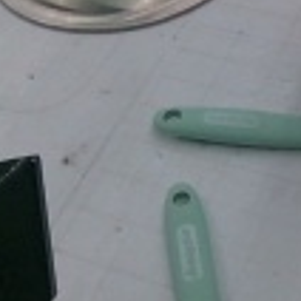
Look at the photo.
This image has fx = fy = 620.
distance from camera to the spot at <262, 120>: 26.3 centimetres
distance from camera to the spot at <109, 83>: 30.2 centimetres
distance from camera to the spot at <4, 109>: 30.3 centimetres
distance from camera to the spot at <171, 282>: 23.1 centimetres
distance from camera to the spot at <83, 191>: 26.5 centimetres
